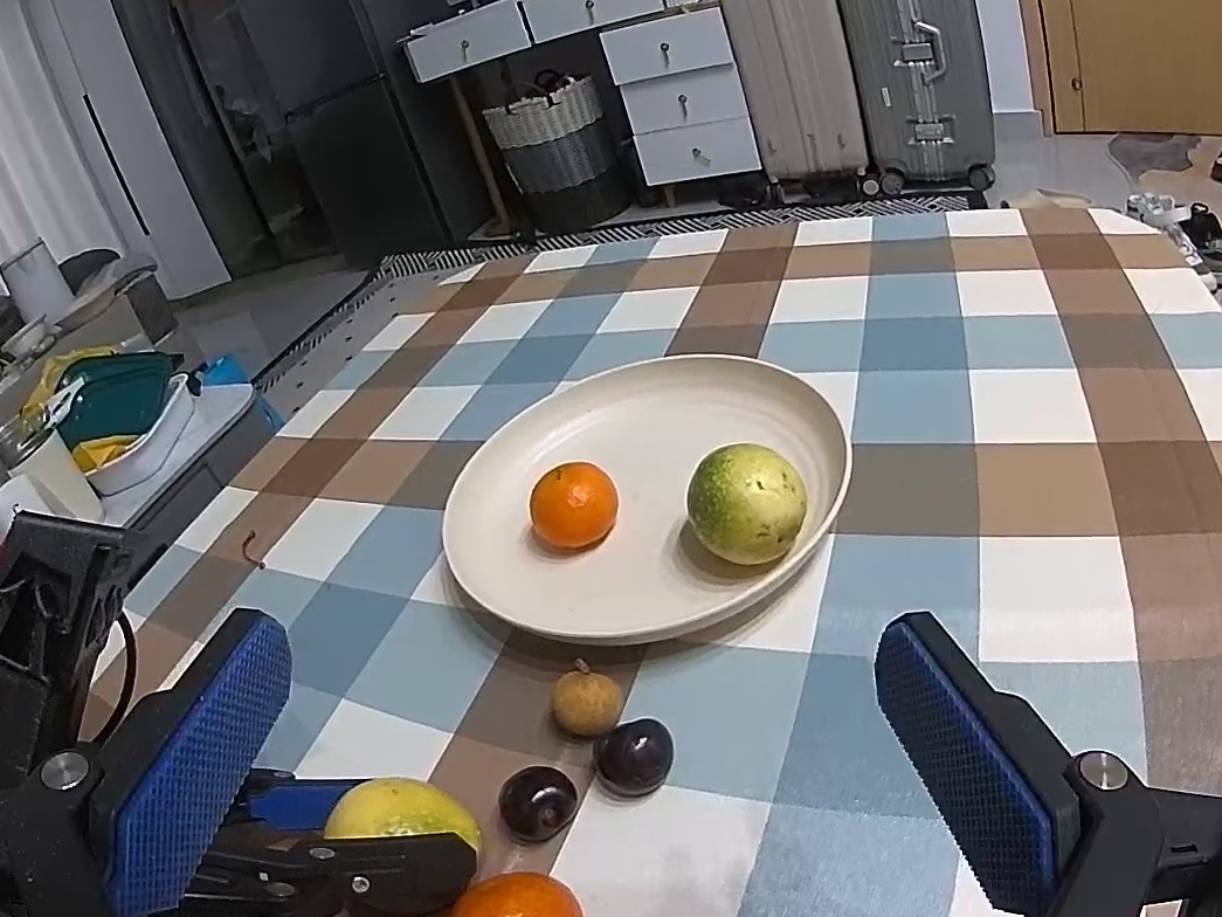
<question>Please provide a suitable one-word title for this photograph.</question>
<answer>Fruit</answer>
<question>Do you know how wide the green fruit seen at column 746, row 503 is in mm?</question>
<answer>About 52 millimeters, judging by the image.</answer>
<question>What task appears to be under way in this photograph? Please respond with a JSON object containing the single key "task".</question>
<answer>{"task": "sorting or moving fruit with robotic grippers"}</answer>
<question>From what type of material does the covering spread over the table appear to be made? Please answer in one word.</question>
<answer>Fabric</answer>
